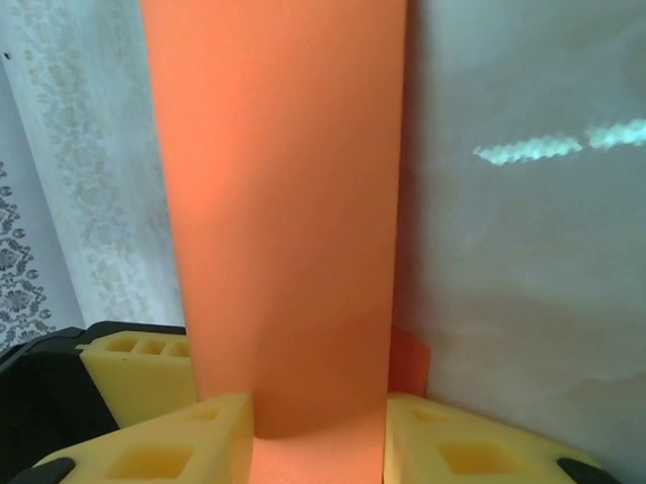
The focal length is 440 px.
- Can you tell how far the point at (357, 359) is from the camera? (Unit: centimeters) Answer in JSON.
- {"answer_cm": 8.1}
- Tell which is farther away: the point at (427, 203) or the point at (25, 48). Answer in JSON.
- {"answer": "point at (25, 48)"}
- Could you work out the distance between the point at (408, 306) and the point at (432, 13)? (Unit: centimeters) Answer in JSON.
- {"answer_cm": 5.3}
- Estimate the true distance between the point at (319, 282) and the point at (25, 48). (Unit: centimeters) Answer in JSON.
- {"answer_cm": 44.7}
